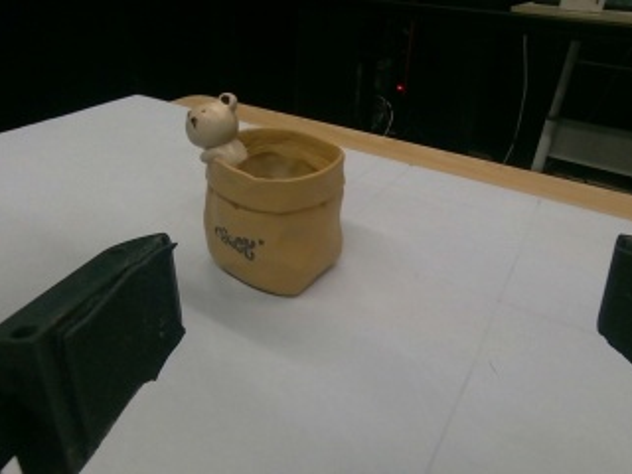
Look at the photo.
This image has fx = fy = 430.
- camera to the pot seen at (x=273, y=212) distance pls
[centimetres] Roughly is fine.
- approx. 22 cm
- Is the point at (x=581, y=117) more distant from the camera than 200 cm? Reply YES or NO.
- NO
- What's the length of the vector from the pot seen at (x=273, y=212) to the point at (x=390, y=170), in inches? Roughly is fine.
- approx. 8 in
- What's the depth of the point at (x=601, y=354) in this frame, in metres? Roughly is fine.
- approx. 0.21 m
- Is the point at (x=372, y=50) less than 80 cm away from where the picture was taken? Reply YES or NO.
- NO
